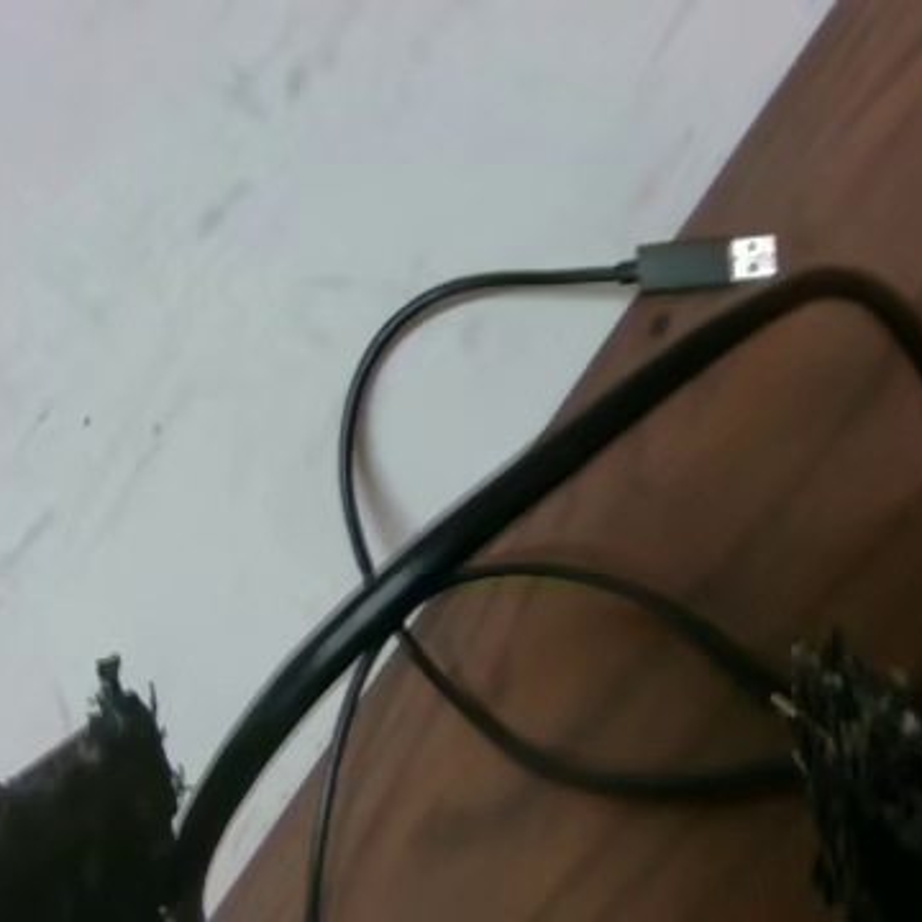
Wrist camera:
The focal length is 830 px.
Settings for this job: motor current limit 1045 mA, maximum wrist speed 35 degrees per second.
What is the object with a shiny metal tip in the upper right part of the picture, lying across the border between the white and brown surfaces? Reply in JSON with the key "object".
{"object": "USB plug"}
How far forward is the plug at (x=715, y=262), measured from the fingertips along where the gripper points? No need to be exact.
approximately 21 centimeters
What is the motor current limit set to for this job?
1045 mA
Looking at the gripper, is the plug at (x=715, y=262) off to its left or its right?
right
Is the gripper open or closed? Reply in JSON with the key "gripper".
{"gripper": "open"}
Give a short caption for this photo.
Black cables on white and wooden surfaces
